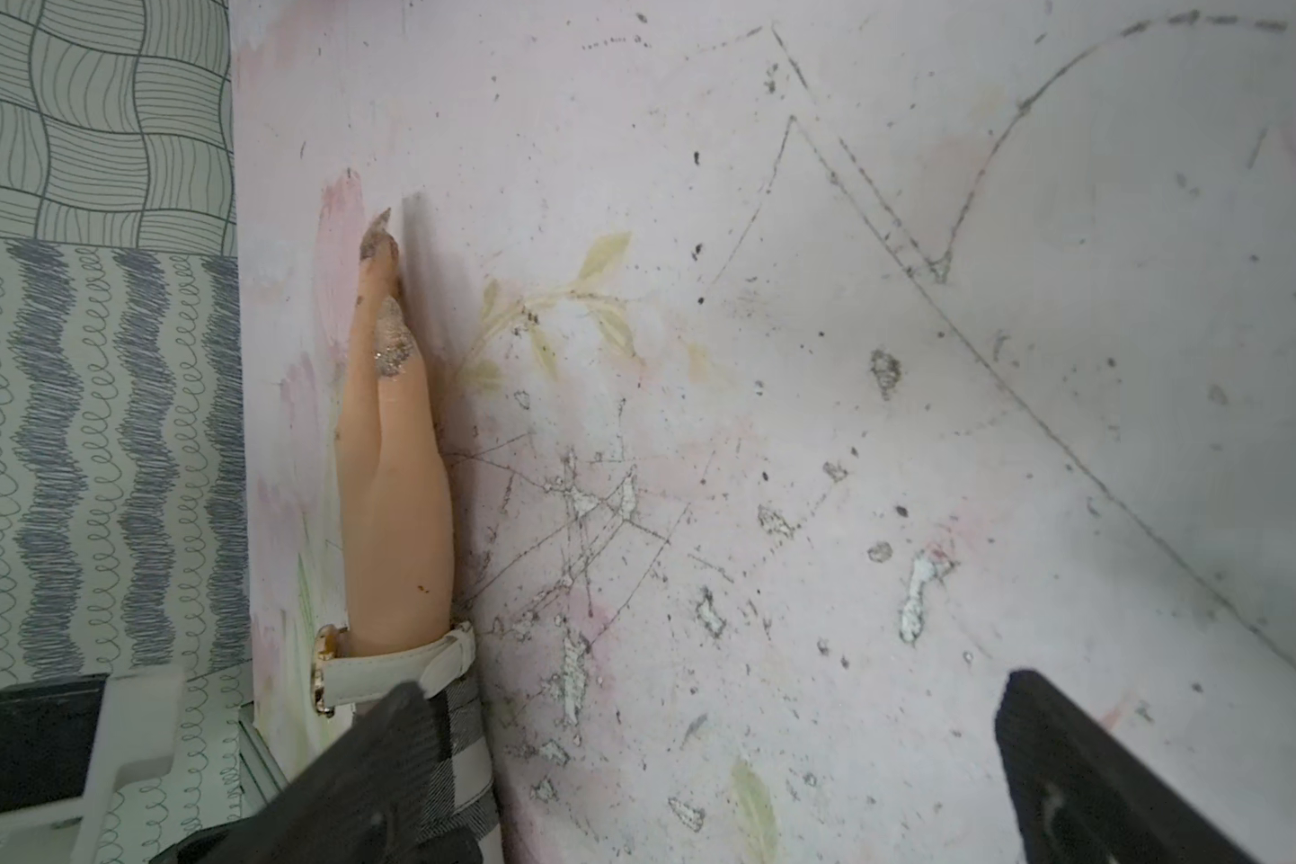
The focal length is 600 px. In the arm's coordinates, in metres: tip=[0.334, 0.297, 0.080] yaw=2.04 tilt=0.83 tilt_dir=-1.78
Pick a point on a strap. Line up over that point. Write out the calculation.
Strap: pixel (360, 680)
Going straight down, the gripper lands at: (890, 599)
Gap right in the image ≈ -0.189 m
Gap up in the image ≈ -0.058 m
Image right, in the arm's axes = (cos(yaw), sin(yaw)) = (cos(2.04), sin(2.04)) = (-0.452, 0.892)
Image up, in the arm's axes = (-sin(yaw), cos(yaw)) = (-0.892, -0.452)
Move = gap right * image right + gap up * image up = -0.189 * (-0.452, 0.892) + (-0.058) * (-0.892, -0.452) = (0.137, -0.142) m
Goal = tip + move = (0.334, 0.297) + (0.137, -0.142) = (0.471, 0.155) m
Distance to move = sqrt(0.137^2 + (-0.142)^2) = 0.197 m
Lined up already (within 0.02 m)? 0.197 >= 0.02, so no
